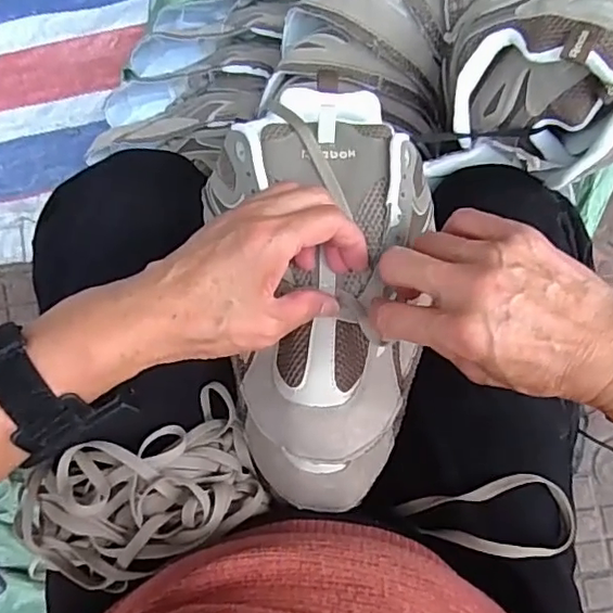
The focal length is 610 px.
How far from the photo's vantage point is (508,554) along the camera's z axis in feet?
1.27

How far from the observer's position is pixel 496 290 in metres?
0.29

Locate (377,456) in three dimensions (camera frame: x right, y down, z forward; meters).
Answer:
(0.047, 0.101, 0.407)

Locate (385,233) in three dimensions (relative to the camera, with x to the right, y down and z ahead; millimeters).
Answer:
(49, -45, 371)

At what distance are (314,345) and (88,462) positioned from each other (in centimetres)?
16.9

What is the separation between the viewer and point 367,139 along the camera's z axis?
0.38m

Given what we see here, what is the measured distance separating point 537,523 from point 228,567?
0.702ft

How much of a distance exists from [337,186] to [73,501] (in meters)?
0.25

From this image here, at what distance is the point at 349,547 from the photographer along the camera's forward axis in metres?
0.33

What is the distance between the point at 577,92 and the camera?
409 millimetres

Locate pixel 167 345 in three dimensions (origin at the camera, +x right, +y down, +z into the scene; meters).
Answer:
(-0.069, 0.019, 0.301)

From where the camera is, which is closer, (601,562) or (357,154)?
(357,154)

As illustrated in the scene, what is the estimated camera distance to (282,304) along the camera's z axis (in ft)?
1.09

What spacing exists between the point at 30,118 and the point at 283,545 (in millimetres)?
679

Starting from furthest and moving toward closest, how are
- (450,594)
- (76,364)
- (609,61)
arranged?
1. (609,61)
2. (450,594)
3. (76,364)

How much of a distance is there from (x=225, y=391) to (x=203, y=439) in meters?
0.04

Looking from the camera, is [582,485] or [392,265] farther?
[582,485]

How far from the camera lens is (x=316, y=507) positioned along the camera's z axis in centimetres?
40.2

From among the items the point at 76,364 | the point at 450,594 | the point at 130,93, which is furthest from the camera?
the point at 130,93

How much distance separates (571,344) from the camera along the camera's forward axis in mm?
291

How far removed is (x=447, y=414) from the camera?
0.42 m

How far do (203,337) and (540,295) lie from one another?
168 mm

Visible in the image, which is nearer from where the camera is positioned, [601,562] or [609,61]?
[609,61]
